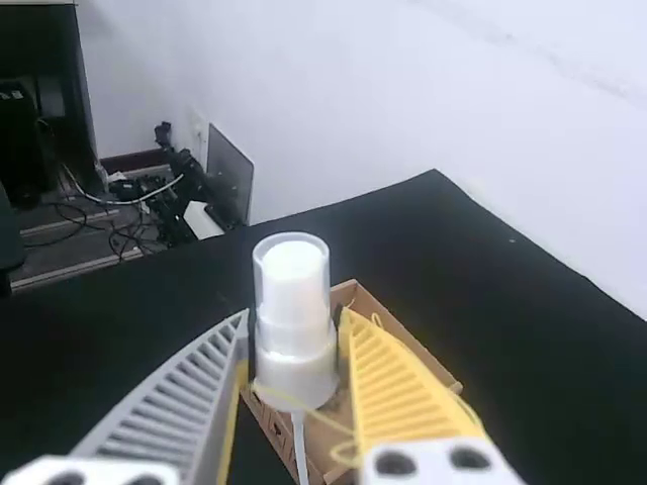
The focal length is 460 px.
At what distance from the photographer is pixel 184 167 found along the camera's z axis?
157.4 cm

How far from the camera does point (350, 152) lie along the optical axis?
0.989 m

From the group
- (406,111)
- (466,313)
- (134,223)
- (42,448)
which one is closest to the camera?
(42,448)

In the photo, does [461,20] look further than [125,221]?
No

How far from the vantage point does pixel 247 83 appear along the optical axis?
4.058 ft

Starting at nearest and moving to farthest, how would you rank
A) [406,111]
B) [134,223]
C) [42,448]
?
[42,448], [406,111], [134,223]

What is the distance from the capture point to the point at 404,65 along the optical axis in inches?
32.21

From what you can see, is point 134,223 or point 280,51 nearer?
point 280,51

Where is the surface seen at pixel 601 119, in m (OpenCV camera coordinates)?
(0.374, -0.153, 0.596)

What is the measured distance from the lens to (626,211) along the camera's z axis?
601mm

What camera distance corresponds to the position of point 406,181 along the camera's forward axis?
2.637 feet

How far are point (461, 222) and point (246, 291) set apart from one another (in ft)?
1.173

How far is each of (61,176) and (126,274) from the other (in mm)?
1249

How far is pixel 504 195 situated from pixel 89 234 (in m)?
1.218

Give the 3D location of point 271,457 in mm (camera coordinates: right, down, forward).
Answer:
(-35, 192, 404)

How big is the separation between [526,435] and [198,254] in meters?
0.441

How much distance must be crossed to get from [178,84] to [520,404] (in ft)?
4.822

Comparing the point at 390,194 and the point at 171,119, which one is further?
the point at 171,119

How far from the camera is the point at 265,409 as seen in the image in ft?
1.319

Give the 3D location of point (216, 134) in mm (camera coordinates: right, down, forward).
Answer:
(-292, -319, 1426)

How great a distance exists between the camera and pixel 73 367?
47.6 cm

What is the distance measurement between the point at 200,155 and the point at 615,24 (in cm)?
125.8

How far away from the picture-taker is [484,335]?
1.796 ft
